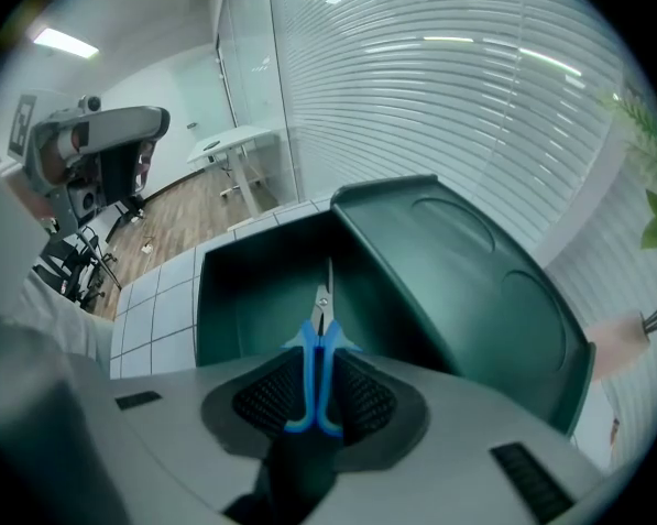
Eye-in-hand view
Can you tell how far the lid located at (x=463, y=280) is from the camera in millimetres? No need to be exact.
91

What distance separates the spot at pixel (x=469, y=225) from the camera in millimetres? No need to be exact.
126

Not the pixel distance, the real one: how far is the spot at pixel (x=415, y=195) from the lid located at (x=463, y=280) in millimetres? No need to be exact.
100

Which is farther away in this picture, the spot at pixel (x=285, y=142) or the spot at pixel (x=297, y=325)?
spot at pixel (x=285, y=142)

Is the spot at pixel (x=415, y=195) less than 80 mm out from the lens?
Nope.

